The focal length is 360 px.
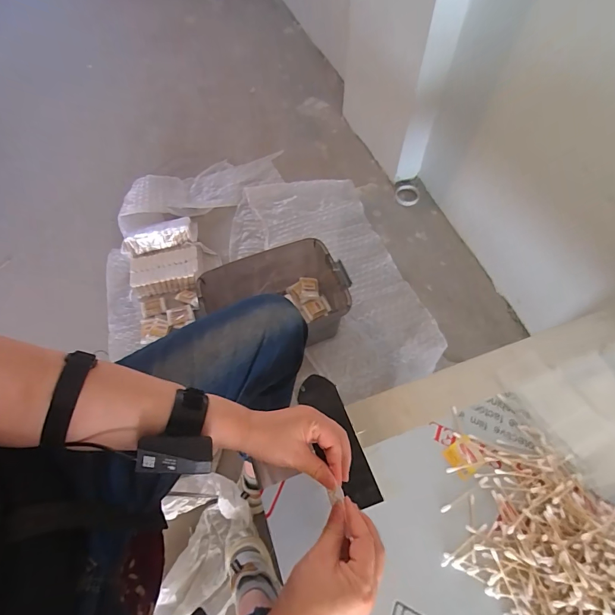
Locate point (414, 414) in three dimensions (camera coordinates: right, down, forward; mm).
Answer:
(146, 147, 512)

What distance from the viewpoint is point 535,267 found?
1082 millimetres

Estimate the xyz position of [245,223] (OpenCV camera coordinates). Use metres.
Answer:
(-0.216, -0.293, 1.240)

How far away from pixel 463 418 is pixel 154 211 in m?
1.121

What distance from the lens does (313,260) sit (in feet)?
3.441

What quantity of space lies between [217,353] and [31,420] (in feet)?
0.749

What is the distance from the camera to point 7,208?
146.5 centimetres

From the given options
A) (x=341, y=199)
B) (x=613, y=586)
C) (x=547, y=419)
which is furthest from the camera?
(x=341, y=199)

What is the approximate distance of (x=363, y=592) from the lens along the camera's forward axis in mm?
335

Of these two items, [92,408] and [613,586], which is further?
[613,586]

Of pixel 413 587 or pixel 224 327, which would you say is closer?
pixel 413 587

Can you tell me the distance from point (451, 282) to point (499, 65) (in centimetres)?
57.7

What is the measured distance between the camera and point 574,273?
1.031m

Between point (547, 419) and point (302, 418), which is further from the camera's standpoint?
point (547, 419)

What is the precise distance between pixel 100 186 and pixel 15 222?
34.7cm

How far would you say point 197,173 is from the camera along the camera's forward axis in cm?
140.9

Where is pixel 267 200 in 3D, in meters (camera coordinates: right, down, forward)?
(-0.145, -0.388, 1.288)

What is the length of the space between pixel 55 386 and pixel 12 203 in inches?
63.90

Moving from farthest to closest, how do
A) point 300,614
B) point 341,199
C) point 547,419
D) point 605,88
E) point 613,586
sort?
point 341,199, point 605,88, point 547,419, point 613,586, point 300,614

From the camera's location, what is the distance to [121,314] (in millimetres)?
1094

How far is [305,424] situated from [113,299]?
3.105ft

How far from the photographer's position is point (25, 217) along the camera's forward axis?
139.4cm

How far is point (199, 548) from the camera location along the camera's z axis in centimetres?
79.5
